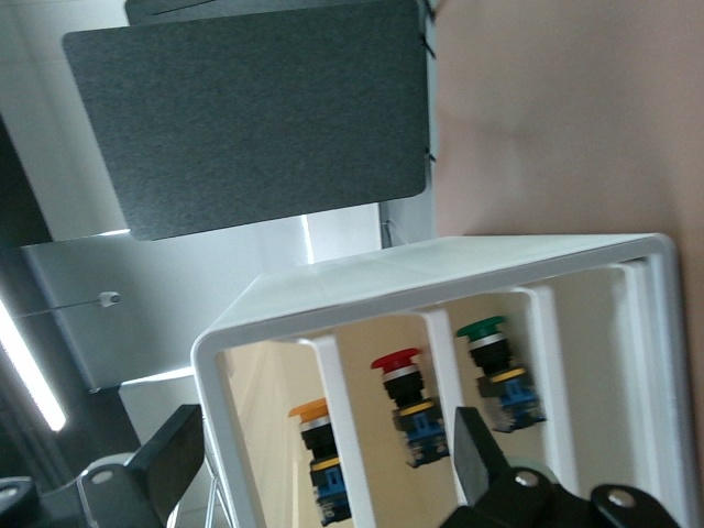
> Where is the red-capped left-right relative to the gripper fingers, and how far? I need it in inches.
Right by 1.6in.
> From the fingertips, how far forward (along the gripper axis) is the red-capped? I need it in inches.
~5.6in.
